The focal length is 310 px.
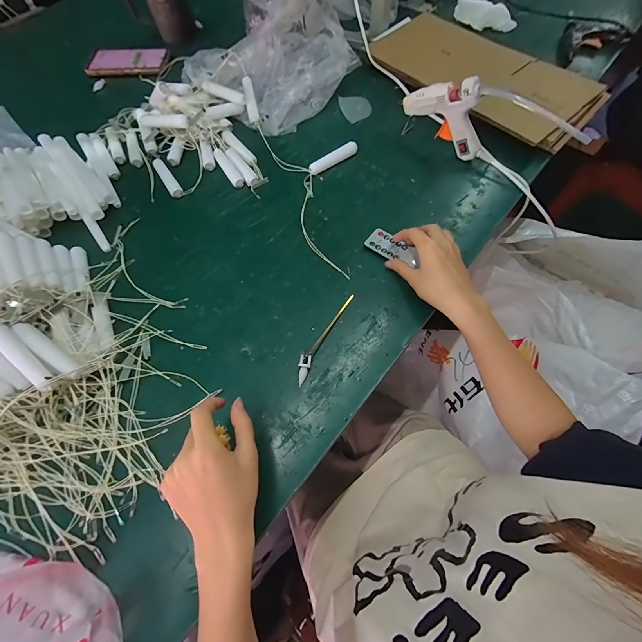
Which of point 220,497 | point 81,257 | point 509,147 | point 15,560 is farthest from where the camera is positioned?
point 509,147

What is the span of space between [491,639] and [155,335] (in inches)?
16.75

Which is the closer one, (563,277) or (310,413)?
(310,413)

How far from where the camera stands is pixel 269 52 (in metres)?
0.560

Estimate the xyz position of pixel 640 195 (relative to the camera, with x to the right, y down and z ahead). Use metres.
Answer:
(1.151, -0.454, 1.125)

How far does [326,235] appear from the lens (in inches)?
18.47

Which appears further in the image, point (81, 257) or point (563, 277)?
point (563, 277)

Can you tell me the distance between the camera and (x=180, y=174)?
1.741 feet

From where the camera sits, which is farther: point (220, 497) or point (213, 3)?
point (213, 3)

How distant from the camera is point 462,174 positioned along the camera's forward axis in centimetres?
52.7

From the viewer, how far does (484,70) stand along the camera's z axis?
588 millimetres

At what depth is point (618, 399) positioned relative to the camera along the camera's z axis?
1.530 ft

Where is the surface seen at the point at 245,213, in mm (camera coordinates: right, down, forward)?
(-119, -170, 493)

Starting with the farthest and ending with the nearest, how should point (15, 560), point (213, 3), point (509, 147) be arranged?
point (213, 3) → point (509, 147) → point (15, 560)

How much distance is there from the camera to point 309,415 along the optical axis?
14.19 inches

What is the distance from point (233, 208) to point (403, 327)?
32.3cm

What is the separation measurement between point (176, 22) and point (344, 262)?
72.3 cm

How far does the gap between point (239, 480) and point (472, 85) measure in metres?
0.576

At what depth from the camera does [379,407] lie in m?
0.611

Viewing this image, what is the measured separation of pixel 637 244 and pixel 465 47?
482 millimetres

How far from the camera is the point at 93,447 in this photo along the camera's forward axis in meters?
0.347

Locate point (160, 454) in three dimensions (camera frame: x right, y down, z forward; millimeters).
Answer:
(-180, 150, 351)

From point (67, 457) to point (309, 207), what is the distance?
44.3cm
